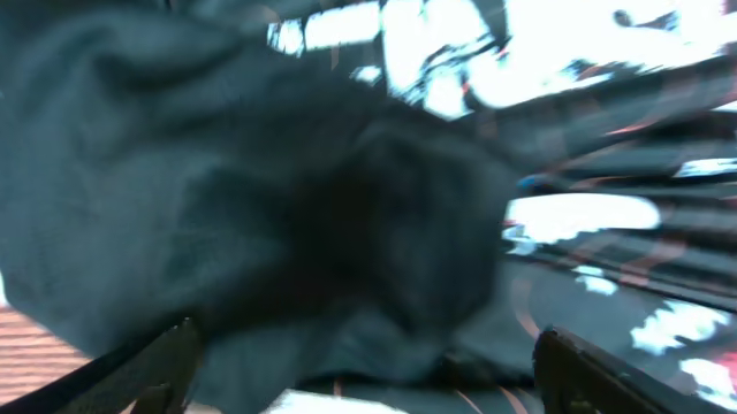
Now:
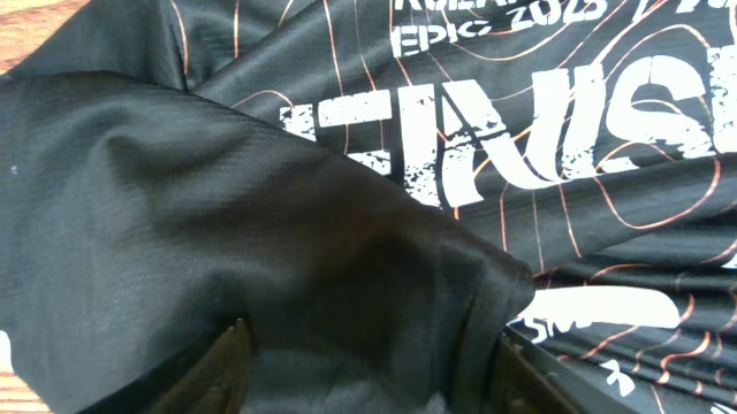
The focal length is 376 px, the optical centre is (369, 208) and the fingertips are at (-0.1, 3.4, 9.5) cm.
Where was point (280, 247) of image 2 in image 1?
[270, 154]
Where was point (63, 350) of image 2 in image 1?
[59, 275]
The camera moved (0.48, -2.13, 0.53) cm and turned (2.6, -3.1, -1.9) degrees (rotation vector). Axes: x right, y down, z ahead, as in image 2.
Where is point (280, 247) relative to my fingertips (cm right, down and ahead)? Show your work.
Match in image 1: (270, 154)
Lens distortion: small
With the camera's turn undone = (270, 154) rotated by (-2.6, 3.1, 1.9) degrees = (293, 169)
Disparity in y = 169 - 247 = -78 px
Pixels from centre = 169 - 208 = -39 px
Depth = (focal length * move down - pixels from centre * move ahead) / disparity = (376 * (-2.13) - (-39) * 0.53) / (-78) = (-800.88 - (-20.67)) / (-78) = -780.21 / (-78) = 10.0 cm
Right of the camera = (x - centre x) * depth / focal length = (280 - 369) * 10.0 / 376 = -2.4 cm
Down from the camera = (y - centre y) * depth / focal length = (247 - 208) * 10.0 / 376 = 1.0 cm
Offset = (right, down, depth) - fingertips = (-2.4, 1.0, 10.0) - (-0.1, 3.4, 9.5) = (-2.3, -2.4, 0.5) cm
Between the fingers? no
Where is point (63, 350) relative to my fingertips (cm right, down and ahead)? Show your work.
Match in image 1: (59, 275)
Lens distortion: small
With the camera's turn undone = (59, 275) rotated by (-2.6, 3.1, 1.9) degrees = (87, 280)
Disparity in y = 280 - 350 = -70 px
Pixels from centre = 280 - 208 = 72 px
Depth = (focal length * move down - pixels from centre * move ahead) / disparity = (376 * (-2.13) - 72 * 0.53) / (-70) = (-800.88 - 38.16) / (-70) = -839.04 / (-70) = 12.0 cm
Right of the camera: about -9.9 cm
Down from the camera: about 4.6 cm
Offset = (right, down, depth) - fingertips = (-9.9, 4.6, 12.0) - (-0.1, 3.4, 9.5) = (-9.8, 1.2, 2.5) cm
Between the fingers? no
